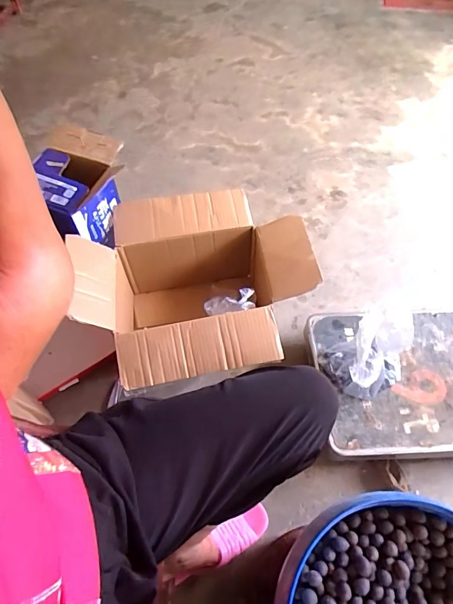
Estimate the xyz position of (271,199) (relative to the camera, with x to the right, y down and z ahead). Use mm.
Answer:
(144, -330, 1246)

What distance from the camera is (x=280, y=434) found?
1.625ft

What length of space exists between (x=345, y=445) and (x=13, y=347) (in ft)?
2.172

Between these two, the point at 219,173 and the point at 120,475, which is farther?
the point at 219,173

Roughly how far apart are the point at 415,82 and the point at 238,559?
176.5 cm

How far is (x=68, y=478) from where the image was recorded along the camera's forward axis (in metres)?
0.348

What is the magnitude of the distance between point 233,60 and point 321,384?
5.429 feet

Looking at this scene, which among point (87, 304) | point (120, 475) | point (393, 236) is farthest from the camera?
point (393, 236)

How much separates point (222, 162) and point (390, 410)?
96.0cm

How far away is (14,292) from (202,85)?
163.1 cm

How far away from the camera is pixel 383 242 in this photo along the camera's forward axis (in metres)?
1.132

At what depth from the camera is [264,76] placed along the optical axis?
1.643 metres

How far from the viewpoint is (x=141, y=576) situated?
1.241 feet

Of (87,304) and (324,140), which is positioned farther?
(324,140)

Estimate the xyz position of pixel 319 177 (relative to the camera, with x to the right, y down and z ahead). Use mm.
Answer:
(310, -412, 1289)

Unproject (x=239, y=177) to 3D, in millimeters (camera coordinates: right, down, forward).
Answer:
(43, -420, 1309)

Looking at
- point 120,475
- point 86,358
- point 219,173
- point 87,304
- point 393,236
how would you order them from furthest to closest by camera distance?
point 219,173 > point 393,236 > point 86,358 > point 87,304 > point 120,475

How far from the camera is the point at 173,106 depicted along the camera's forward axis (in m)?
1.551

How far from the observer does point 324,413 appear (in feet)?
1.708

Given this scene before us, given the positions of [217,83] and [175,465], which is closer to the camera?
[175,465]

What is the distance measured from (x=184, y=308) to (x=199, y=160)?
1.936 ft

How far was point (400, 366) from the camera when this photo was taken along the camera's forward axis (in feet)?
2.642

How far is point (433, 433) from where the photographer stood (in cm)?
75.5
